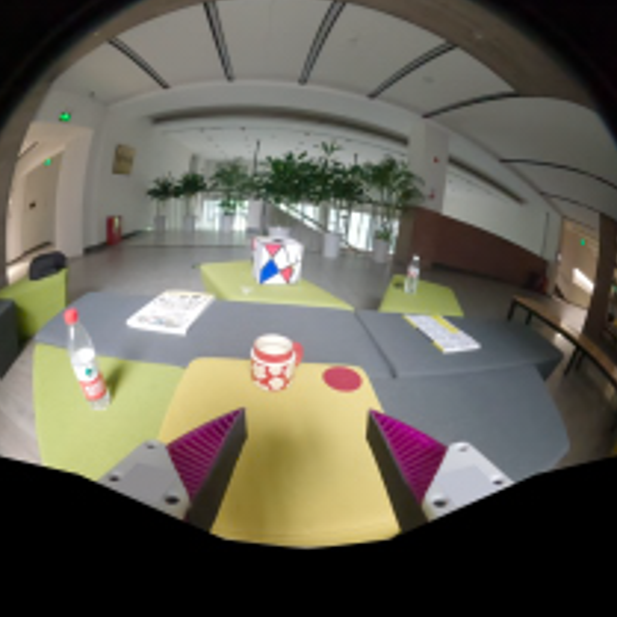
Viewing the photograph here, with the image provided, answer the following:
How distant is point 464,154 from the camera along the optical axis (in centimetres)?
465.6

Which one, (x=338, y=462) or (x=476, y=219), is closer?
(x=338, y=462)

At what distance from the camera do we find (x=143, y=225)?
5.644m

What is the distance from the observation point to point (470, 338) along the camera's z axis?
96.2 centimetres

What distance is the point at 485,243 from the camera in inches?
195.29

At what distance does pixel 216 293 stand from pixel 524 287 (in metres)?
8.146

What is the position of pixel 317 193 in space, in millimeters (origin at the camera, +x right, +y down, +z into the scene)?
(148, -1906, 3980)

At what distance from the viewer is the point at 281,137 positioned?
6.414 metres

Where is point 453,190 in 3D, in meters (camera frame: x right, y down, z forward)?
(5.889, -4.858, 8.499)

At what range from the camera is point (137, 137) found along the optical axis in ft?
12.644

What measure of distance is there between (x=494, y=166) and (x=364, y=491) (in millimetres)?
7390

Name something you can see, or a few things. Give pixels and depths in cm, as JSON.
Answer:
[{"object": "red-and-white cup", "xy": [273, 361], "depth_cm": 47.6}, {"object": "table", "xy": [287, 488], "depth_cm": 30.7}]

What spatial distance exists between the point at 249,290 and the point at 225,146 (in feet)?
29.104

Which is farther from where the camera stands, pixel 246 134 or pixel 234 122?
pixel 246 134

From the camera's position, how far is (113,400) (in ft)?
1.402

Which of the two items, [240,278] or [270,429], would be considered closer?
[270,429]

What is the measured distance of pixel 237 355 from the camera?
0.689 metres

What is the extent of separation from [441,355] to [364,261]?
383.8cm
